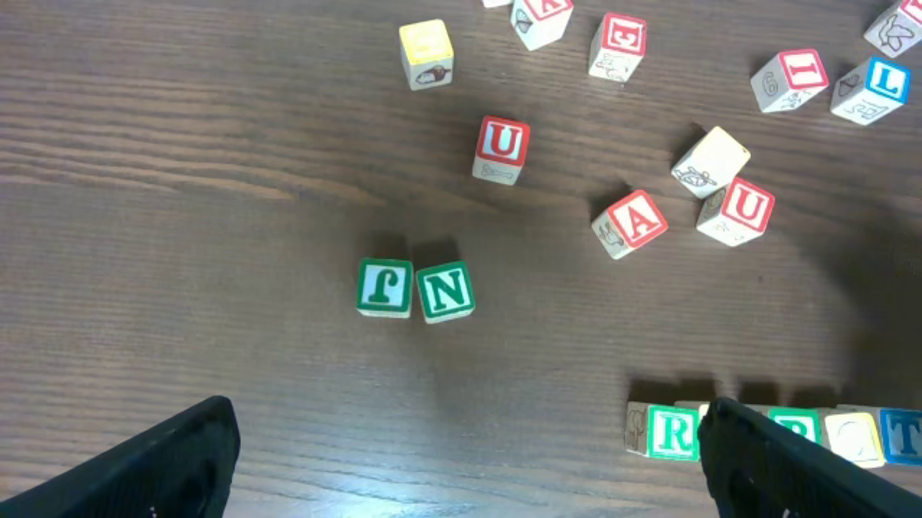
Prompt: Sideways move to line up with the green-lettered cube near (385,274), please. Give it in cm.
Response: Left 4.4 centimetres.

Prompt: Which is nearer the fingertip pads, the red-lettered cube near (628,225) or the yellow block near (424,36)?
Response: The red-lettered cube.

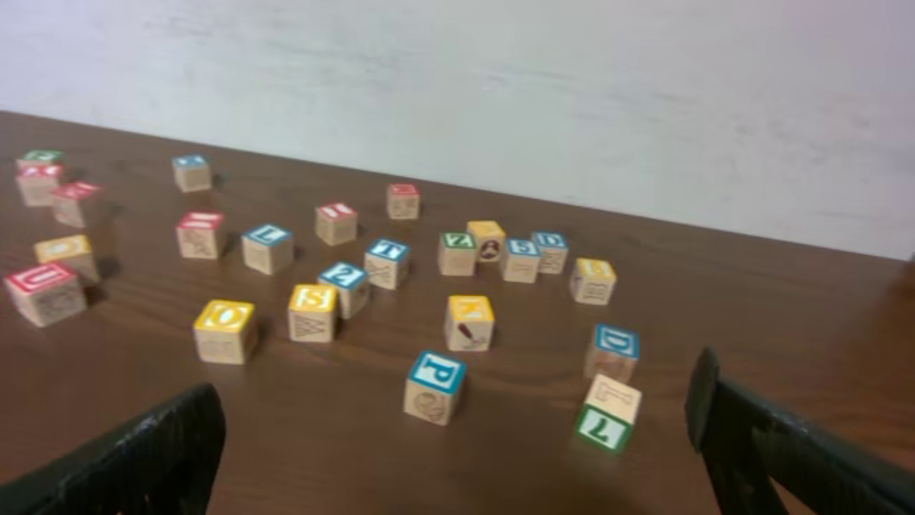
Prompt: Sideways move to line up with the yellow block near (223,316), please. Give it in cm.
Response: Left 15.2 centimetres.

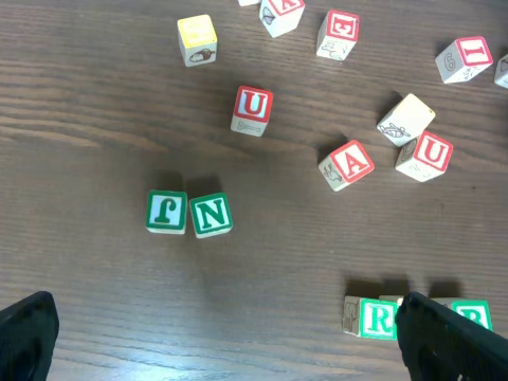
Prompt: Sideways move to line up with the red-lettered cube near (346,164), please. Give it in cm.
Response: Right 10.3 centimetres.

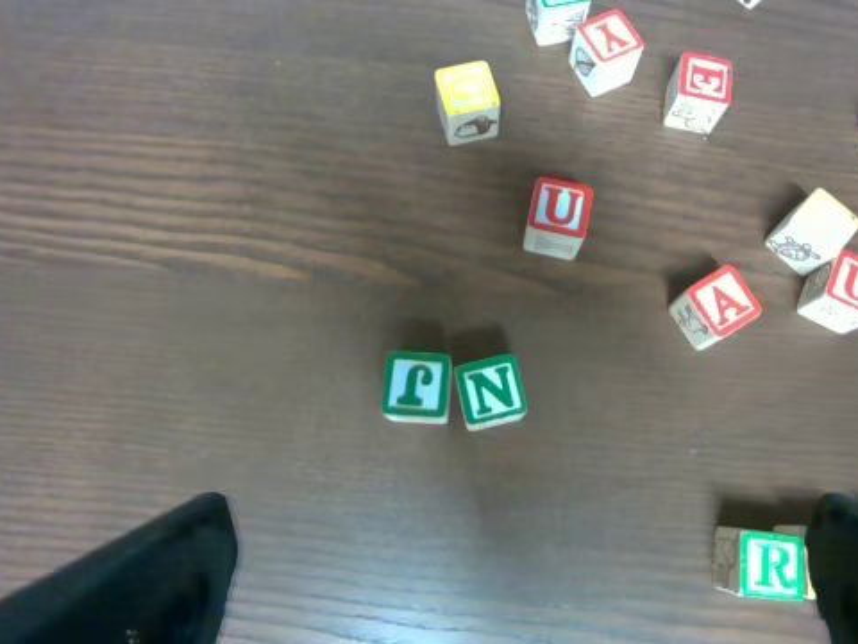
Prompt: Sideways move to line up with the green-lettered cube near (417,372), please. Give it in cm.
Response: Left 4.5 centimetres.

